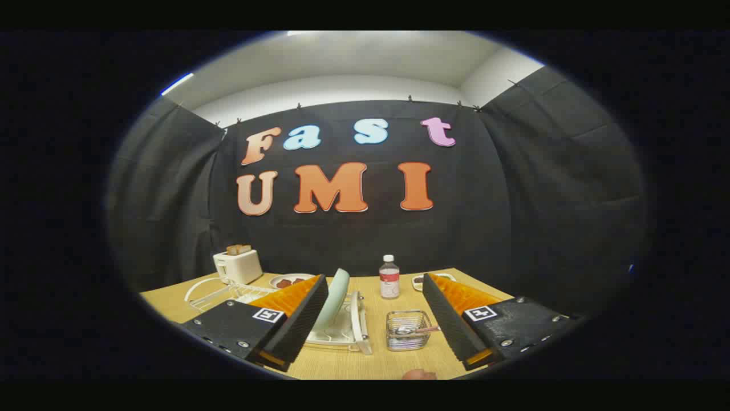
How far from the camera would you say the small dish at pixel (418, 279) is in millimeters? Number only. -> 703
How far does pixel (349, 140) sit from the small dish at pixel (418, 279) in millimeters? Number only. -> 782
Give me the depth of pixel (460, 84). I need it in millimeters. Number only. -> 1110
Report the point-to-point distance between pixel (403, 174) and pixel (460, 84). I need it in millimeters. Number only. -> 1321
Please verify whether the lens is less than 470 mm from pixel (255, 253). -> No.
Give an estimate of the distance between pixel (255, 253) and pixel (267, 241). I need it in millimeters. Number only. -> 93
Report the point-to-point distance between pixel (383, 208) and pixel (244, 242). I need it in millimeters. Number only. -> 710
